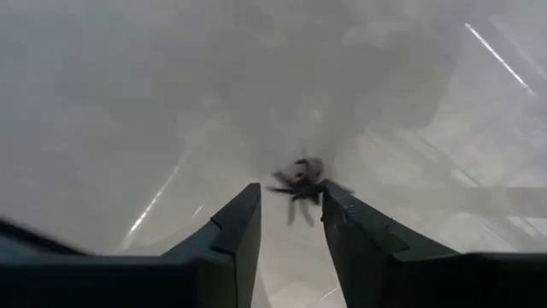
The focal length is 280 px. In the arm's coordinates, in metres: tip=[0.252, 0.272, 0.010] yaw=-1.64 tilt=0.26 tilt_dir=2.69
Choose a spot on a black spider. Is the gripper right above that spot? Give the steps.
Black spider: at (299, 183)
Going straight down, the gripper lands at: (300, 182)
Gap right in the picture ≈ 0.000 m
Gap up in the picture ≈ -0.001 m
Picture right, in the arm's axes = (cos(yaw), sin(yaw)) = (cos(-1.64), sin(-1.64)) = (-0.069, -0.998)
Picture up, in the arm's axes = (-sin(yaw), cos(yaw)) = (0.998, -0.069)
Move = gap right × picture right + gap up × picture up = 0.000 × (-0.069, -0.998) + (-0.001) × (0.998, -0.069) = (-0.001, 0.000) m
New position = tip + move = (0.252, 0.272) + (-0.001, 0.000) = (0.251, 0.272) m
Distance to move = √((-0.001)² + 0.000²) = 0.001 m
Lined up (within 0.02 m)? 0.001 < 0.02, so yes
